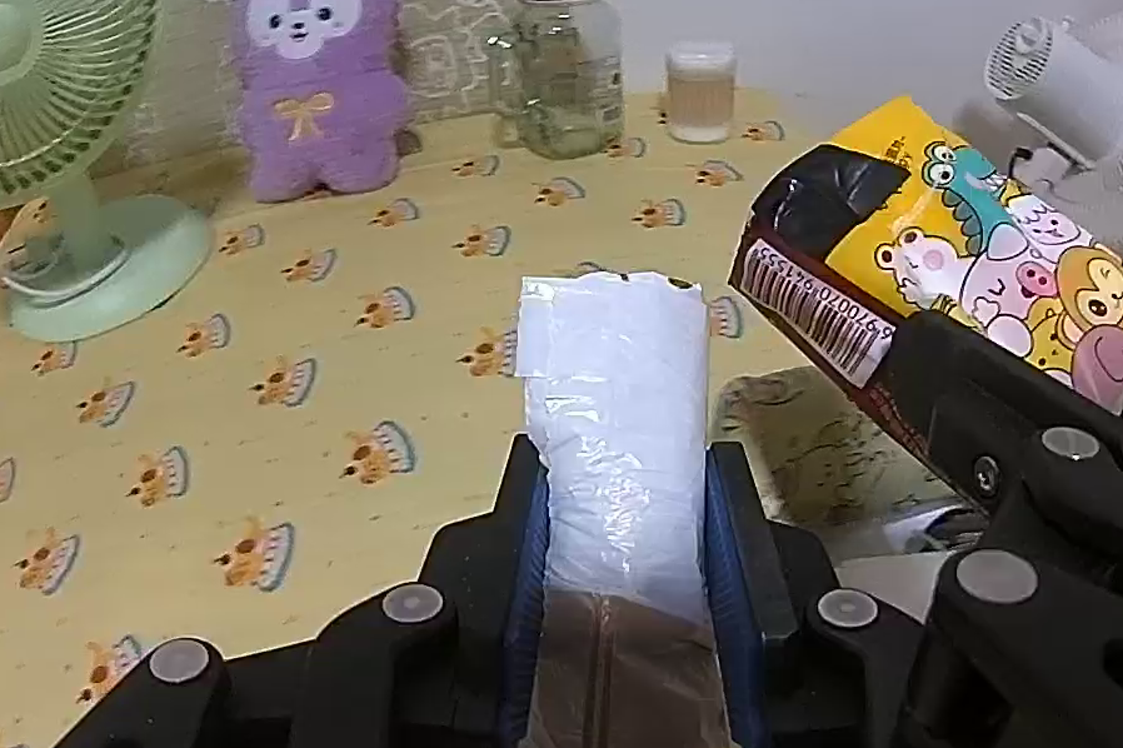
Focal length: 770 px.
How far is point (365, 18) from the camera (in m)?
0.529
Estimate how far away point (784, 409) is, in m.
0.234
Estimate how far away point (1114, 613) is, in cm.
4.8
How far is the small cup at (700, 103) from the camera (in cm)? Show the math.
Physical size ≈ 8.2 cm
Edges: (700, 41), (700, 143)
Size in the image = 143 - 41 = 102 px
Depth = focal length × physical size / size in the image = 770 × 8.2 / 102 = 61.9 cm
